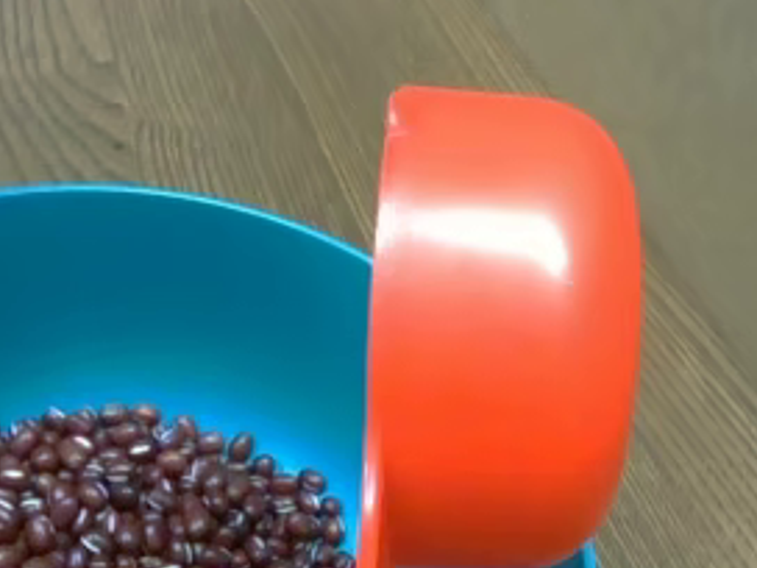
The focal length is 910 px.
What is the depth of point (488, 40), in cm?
57.2
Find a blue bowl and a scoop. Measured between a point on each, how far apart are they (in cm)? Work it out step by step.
Blue bowl: pixel (121, 290), depth ~ 22.2 cm
Scoop: pixel (510, 235), depth ~ 9.8 cm
Gap in the image plane ~ 8.0 cm
Depth gap = 22.2 - 9.8 = 12.4 cm
Total distance = sqrt(gap in the image plane**2 + depth gap**2) = sqrt(8.0**2 + 12.4**2) = 14.8 cm
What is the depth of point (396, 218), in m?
0.098
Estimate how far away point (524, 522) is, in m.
0.101
